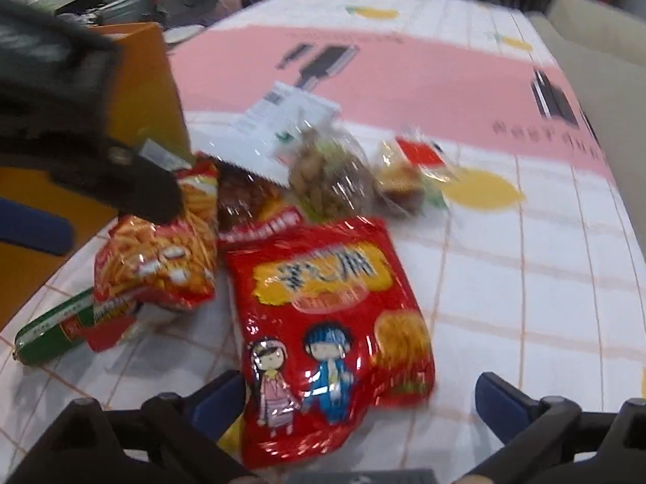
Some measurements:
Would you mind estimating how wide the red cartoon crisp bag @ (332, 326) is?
Close to 6.7 cm.
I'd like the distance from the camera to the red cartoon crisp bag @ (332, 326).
It's roughly 13.6 cm from the lens.
